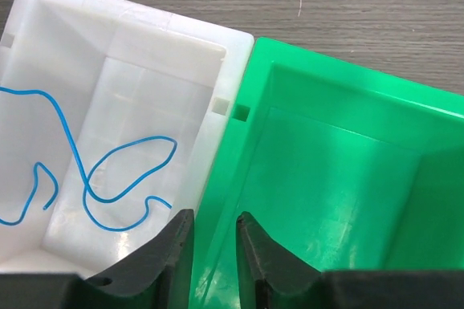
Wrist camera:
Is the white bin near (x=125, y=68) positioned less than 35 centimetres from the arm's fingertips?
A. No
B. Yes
B
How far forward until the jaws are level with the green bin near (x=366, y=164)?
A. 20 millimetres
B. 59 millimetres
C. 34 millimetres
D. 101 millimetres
B
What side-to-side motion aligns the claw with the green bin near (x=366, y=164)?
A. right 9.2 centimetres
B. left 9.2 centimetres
A
